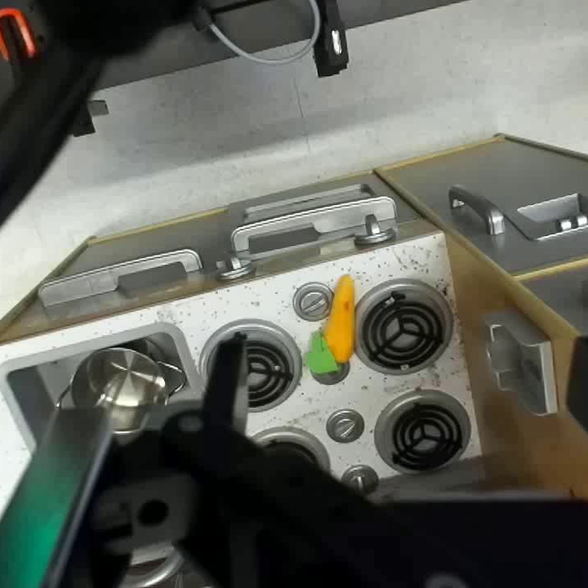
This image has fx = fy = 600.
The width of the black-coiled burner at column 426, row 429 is 98 mm.
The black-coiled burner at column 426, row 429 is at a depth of 811 mm.
